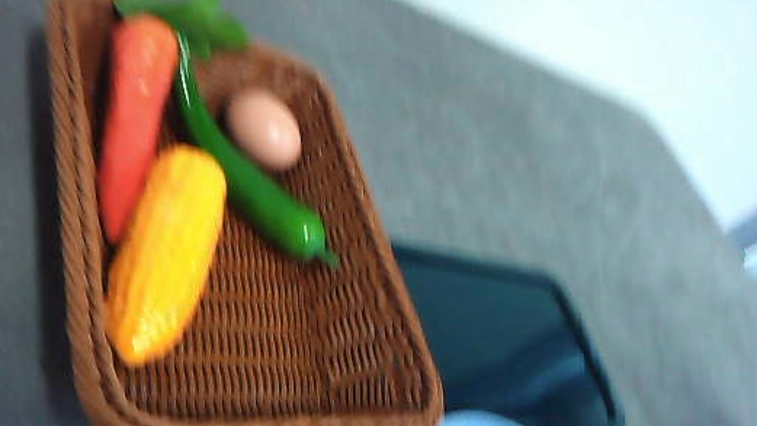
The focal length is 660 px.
> From the camera's own point of view, is the corn toward its left or right?
[A] right [B] left
B
> If I crop a thin strip at a time from the right side, which of the red-orange carrot or the green pepper seen at (275, 213) stays in the picture longer?
[A] the green pepper [B] the red-orange carrot
B
> If this image loads line by line from the bottom up, which of the corn or the egg seen at (263, 125) appears on screen first?
[A] the corn [B] the egg
A
> If the red-orange carrot shifted slightly left in the frame, would the horizontal distance between the red-orange carrot and the green pepper seen at (275, 213) shrink?
[A] yes [B] no
B
> Is the corn closer to the right or left edge of the photo?
[A] left [B] right
A
> Turn the image upside down: which of the corn or the red-orange carrot would now appear lower?
[A] the corn [B] the red-orange carrot
B
